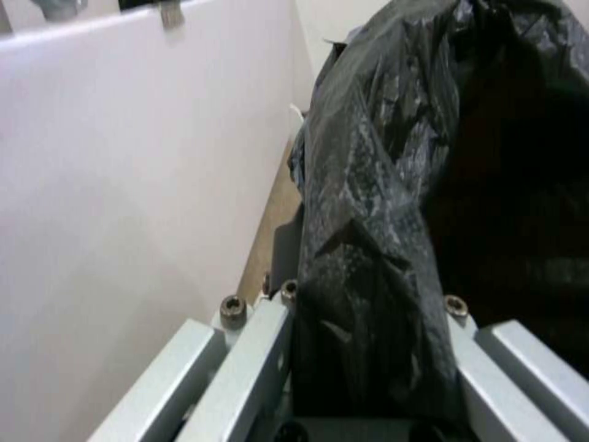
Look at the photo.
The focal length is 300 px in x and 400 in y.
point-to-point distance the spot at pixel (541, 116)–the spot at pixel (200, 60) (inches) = 15.9
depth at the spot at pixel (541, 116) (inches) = 6.2
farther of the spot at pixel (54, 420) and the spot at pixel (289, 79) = spot at pixel (289, 79)
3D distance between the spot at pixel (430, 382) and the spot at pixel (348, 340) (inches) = 0.9
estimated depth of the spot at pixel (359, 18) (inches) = 41.8
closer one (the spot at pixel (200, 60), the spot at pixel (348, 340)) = spot at pixel (348, 340)
